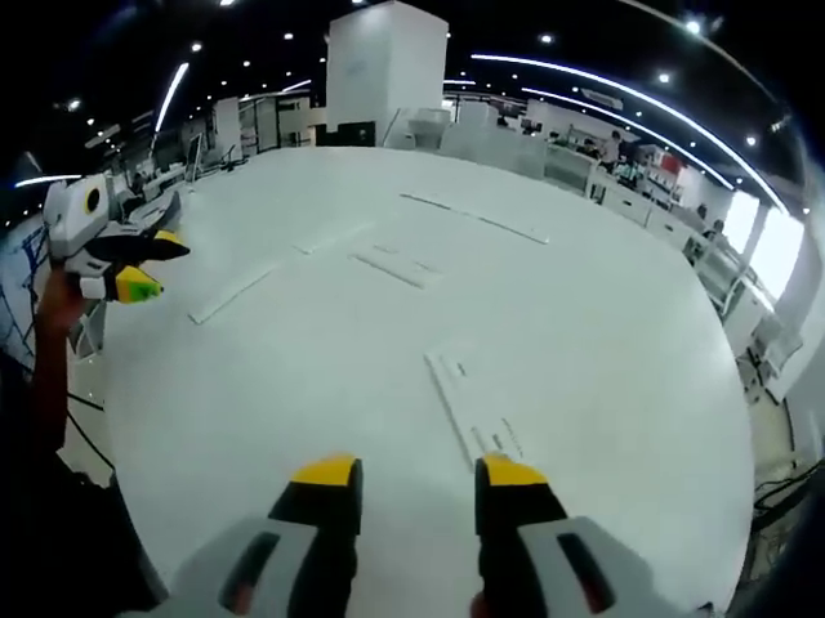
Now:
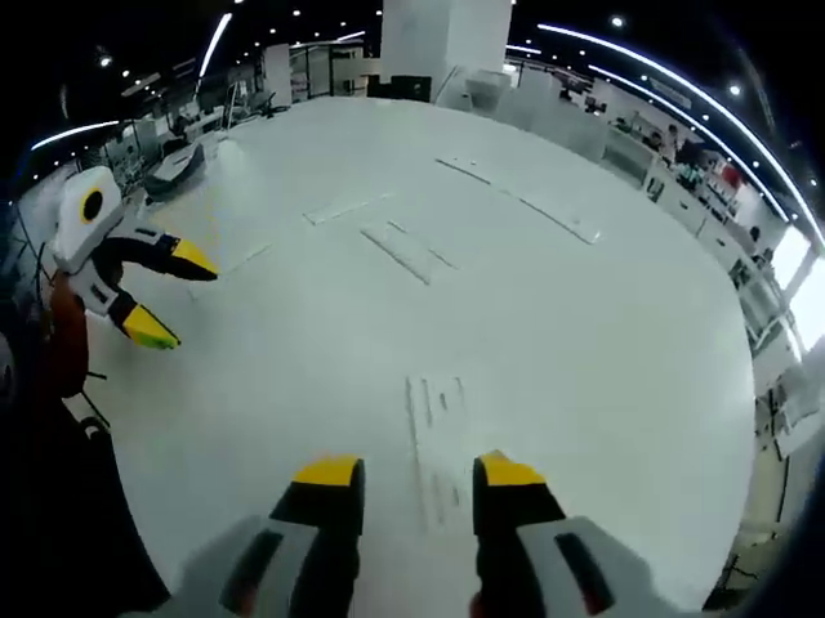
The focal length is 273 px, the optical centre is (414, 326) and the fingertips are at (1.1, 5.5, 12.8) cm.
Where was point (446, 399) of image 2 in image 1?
[463, 368]
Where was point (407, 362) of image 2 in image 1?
[421, 345]
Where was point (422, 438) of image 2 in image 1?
[449, 399]
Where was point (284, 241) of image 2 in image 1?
[279, 270]
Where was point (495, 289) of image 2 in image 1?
[479, 286]
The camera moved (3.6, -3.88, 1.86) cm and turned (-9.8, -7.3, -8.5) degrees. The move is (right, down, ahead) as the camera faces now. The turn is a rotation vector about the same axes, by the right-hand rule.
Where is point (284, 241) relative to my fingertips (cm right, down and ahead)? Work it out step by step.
Same point in image 1: (279, 270)
Lens distortion: noticeable, but triangulation still works here
Without the rotation = (279, 270) rotated by (9.8, 7.3, 8.5) degrees = (327, 206)
Disparity in x = 327 − 284 = 43 px
Pixels from centre = 327 − 414 = -87 px
Depth = (focal length × move right − pixels from centre × move ahead) / disparity = (273 × 3.6 − (-87) × 1.86) / 43 = (982.8 − (-161.82)) / 43 = 1144.62 / 43 = 26.6 cm
Right of the camera ≈ -14.5 cm
Down from the camera ≈ -9.4 cm
Offset = (right, down, depth) − fingertips = (-14.5, -9.4, 26.6) − (1.1, 5.5, 12.8) = (-15.6, -14.9, 13.8) cm
If I closed now, would that point be between the fingertips? no
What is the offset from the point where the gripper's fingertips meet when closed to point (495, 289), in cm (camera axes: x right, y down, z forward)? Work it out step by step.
Same point in image 1: (479, 286)
Lens distortion: small
Without the rotation = (479, 286) rotated by (9.8, 7.3, 8.5) degrees = (530, 248)
Disparity in y = 248 − 289 = -41 px
Pixels from centre = 248 − 326 = -78 px
Depth = (focal length × move down − pixels from centre × move ahead) / disparity = (273 × (-3.88) − (-78) × 1.86) / (-41) = (-1059.24 − (-145.08)) / (-41) = -914.16 / (-41) = 22.3 cm
Right of the camera ≈ 6.9 cm
Down from the camera ≈ -3.2 cm
Offset = (right, down, depth) − fingertips = (6.9, -3.2, 22.3) − (1.1, 5.5, 12.8) = (5.8, -8.7, 9.5) cm
If I closed now, would that point be between the fingertips? no
